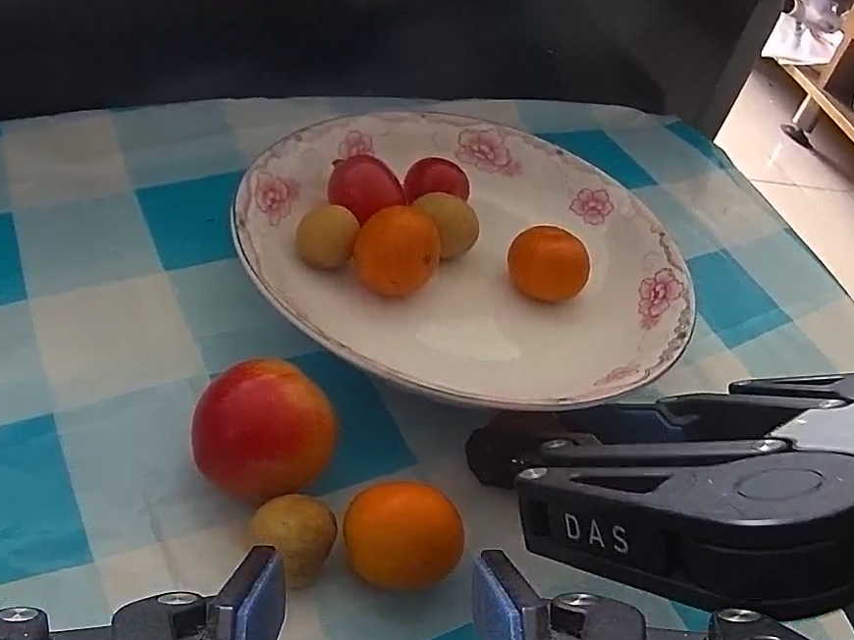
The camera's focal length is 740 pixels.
Input: Were this image turned on its side clockwise, would the orange at [403, 533] be shown below or above the big red fruit at [262, 431]?
Output: below
Input: In a NumPy image array indexed as img[row, col] with row 0 at the top, is the row index of the big red fruit at [262, 431] larger than that of the orange at [403, 533]?
Output: no
Input: After a 90-degree counterclockwise rotation of the image, is the orange at [403, 533] positioned below or above the big red fruit at [262, 431]?
Output: above
